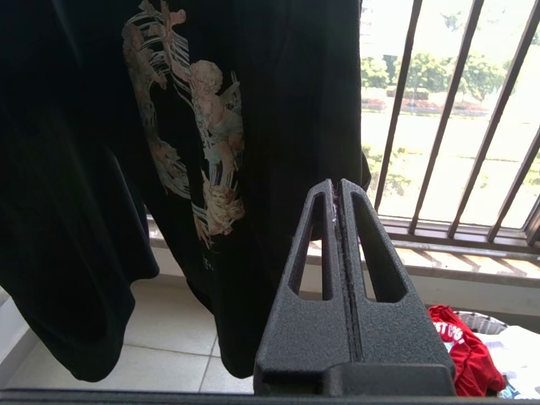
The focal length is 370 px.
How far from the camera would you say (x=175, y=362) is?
3.916ft

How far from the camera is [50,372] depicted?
1205 millimetres

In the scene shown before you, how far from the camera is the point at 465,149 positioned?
0.962 metres

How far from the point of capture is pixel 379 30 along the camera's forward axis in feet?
2.679

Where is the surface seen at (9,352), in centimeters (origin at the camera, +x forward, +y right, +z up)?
(118.4, -80.5, -46.8)

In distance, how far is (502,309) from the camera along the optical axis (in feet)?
3.811

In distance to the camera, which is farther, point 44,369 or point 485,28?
point 44,369

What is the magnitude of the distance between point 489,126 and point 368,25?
1.339 feet

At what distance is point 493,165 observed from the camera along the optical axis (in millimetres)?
978

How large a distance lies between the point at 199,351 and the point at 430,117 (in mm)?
1012

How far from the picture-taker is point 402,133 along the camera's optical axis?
3.179ft

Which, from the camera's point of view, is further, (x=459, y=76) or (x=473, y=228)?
(x=473, y=228)

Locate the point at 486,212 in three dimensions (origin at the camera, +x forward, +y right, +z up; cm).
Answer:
(108.9, 68.2, -3.1)

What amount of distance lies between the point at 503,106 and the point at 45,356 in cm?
156.5

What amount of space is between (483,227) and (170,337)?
3.625ft

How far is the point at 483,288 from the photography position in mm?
1110

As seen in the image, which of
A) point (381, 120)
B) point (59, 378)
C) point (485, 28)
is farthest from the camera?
point (59, 378)

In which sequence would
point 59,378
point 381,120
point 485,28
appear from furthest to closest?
point 59,378
point 381,120
point 485,28

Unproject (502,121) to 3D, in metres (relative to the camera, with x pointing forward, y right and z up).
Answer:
(0.892, 0.603, 0.212)

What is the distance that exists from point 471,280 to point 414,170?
39.8 centimetres

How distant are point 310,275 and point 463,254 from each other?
0.503 meters

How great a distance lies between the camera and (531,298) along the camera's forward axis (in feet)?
3.611

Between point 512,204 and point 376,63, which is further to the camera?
point 512,204
